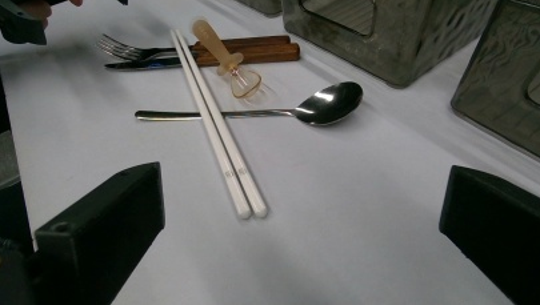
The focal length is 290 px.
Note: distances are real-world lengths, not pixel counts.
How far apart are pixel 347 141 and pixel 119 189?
0.511 feet

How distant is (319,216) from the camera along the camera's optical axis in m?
0.166

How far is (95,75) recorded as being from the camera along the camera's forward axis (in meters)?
0.300

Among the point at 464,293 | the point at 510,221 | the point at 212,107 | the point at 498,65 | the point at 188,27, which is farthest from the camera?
the point at 188,27

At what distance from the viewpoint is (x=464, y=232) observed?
8.1 centimetres

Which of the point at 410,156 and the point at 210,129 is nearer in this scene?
the point at 410,156

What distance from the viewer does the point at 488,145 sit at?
0.181 m

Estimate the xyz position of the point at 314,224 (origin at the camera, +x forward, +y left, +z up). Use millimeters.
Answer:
(163, -25, -40)

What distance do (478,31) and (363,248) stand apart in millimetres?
222

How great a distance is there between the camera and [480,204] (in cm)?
7.5

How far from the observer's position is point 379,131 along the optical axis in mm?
200

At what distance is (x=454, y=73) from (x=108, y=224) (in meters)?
0.256

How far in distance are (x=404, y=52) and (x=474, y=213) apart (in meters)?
0.157

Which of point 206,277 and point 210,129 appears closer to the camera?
point 206,277

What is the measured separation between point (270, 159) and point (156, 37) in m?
0.234

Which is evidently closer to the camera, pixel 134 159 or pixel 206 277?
pixel 206 277

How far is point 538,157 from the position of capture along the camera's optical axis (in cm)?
16.9

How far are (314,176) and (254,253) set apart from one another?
60 millimetres

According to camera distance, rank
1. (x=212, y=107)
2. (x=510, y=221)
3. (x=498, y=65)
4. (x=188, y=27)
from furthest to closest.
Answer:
1. (x=188, y=27)
2. (x=212, y=107)
3. (x=498, y=65)
4. (x=510, y=221)

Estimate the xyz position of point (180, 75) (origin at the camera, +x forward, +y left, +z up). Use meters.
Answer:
(0.278, 0.086, 0.074)

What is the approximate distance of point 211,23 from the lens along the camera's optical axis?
1.109 feet

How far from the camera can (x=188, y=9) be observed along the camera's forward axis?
1.220ft

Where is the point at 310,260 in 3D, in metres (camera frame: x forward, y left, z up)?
(0.151, -0.021, -0.056)
